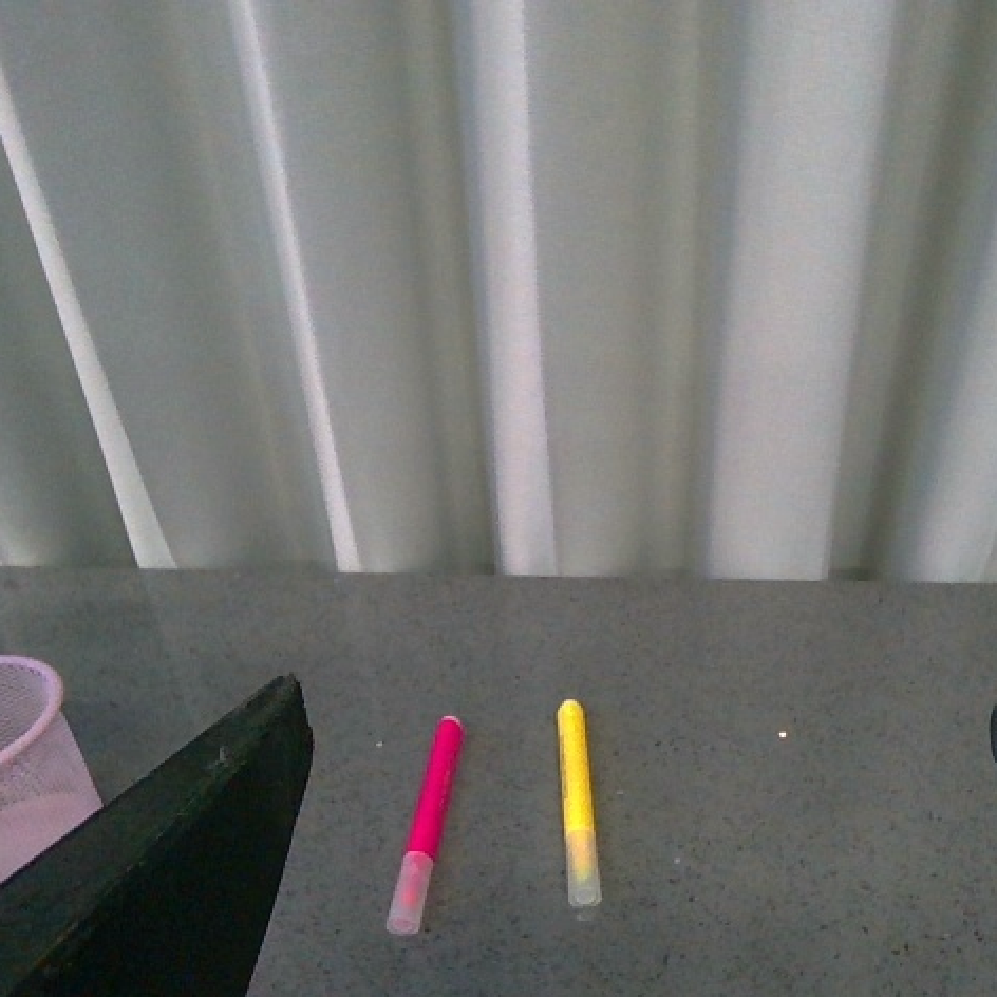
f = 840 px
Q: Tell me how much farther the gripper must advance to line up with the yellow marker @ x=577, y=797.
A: 23.6 cm.
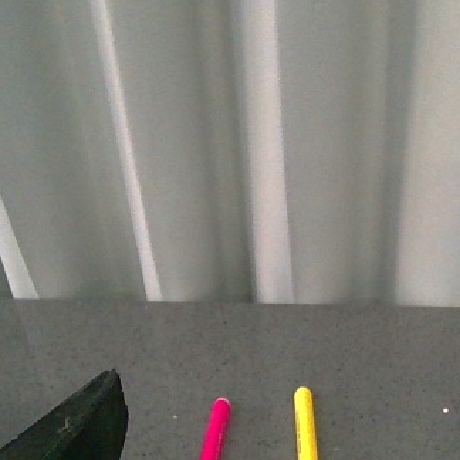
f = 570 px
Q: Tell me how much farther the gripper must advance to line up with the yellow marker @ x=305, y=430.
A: 26.0 cm.
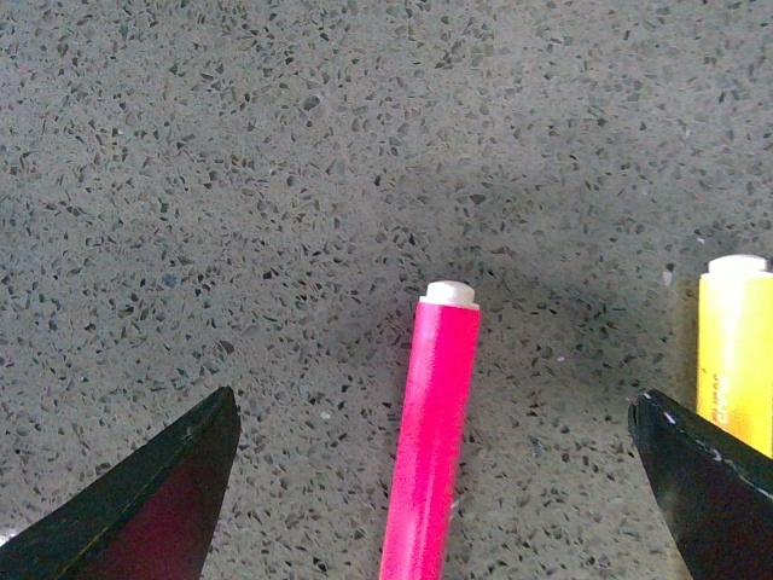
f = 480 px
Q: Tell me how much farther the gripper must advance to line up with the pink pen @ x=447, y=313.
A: 2.0 cm.
